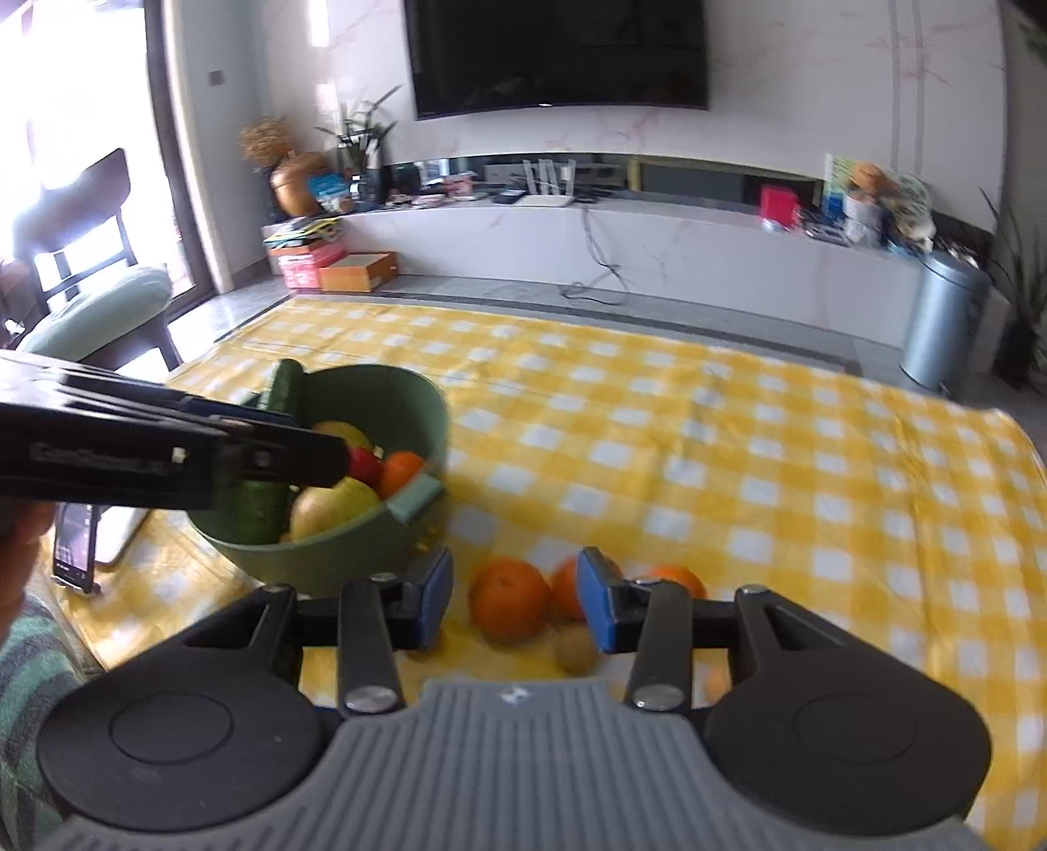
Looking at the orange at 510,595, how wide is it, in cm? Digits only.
4.6
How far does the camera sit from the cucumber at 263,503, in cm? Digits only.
30.9
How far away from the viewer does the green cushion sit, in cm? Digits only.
74.4
